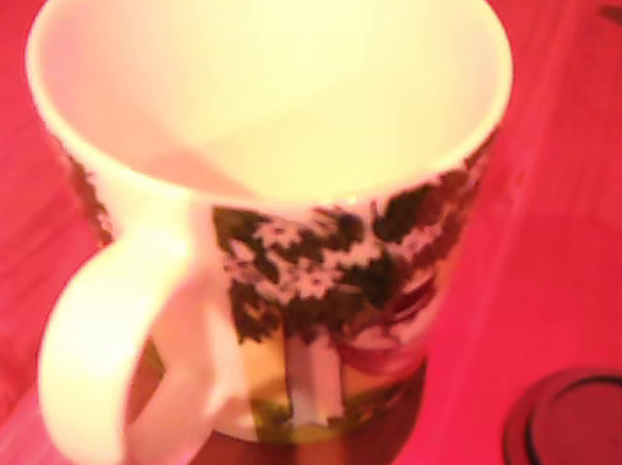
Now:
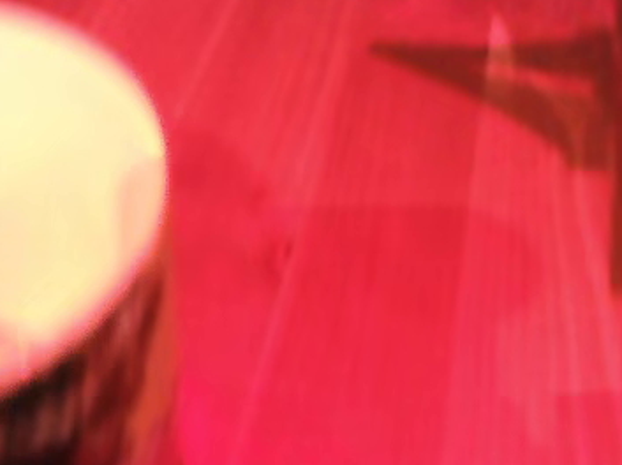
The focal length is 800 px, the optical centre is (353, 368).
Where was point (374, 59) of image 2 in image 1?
[603, 20]
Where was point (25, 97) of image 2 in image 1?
[373, 1]
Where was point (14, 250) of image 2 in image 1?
[322, 139]
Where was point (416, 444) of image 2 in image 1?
out of view
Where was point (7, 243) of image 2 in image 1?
[318, 132]
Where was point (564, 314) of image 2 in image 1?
out of view
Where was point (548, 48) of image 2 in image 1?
out of view
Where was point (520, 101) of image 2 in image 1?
out of view
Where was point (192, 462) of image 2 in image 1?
[435, 341]
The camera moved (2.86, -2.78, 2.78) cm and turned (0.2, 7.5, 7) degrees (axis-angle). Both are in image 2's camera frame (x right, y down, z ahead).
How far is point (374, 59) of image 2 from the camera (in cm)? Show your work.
Same point in image 1: (603, 20)
Lens distortion: small
With the camera's turn undone = (603, 20) rotated by (-0.2, -7.5, -7) degrees = (450, 12)
Shift in x = 450 - 374 = 76 px
Pixels from centre = 450 - 353 = 97 px
Depth = (focal length × move right - pixels from centre × move ahead) / shift = (800 × 2.86 - 97 × 2.78) / 76 = (2288 - 269.66) / 76 = 2018.34 / 76 = 26.6 cm
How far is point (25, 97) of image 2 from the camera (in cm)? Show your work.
Same point in image 1: (373, 1)
Lens distortion: small
With the camera's turn undone = (373, 1) rotated by (-0.2, -7.5, -7) degrees = (223, 8)
Shift in x = 223 - 25 = 198 px
Pixels from centre = 223 - 353 = -130 px
Depth = (focal length × move right - pixels from centre × move ahead) / shift = (800 × 2.86 - (-130) × 2.78) / 198 = (2288 - (-361.4)) / 198 = 2649.4 / 198 = 13.4 cm
